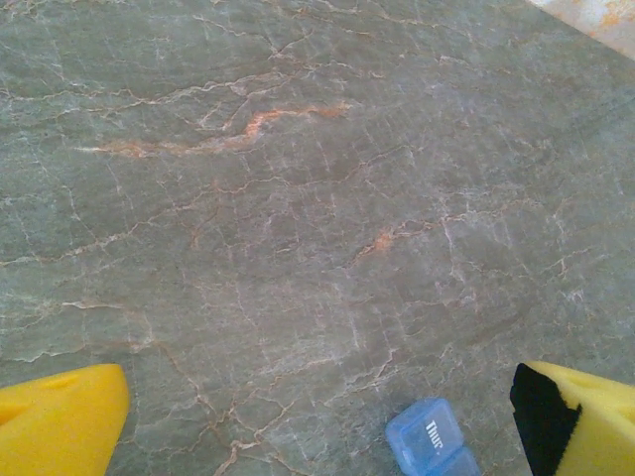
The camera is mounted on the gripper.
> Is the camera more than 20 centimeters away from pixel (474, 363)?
yes
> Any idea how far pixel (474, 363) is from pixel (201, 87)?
~26 centimeters
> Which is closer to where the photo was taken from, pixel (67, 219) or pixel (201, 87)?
pixel (67, 219)
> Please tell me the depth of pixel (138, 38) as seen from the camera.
~23 centimeters
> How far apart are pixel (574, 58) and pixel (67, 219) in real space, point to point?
~59 centimeters
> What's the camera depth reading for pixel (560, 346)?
~31 centimeters
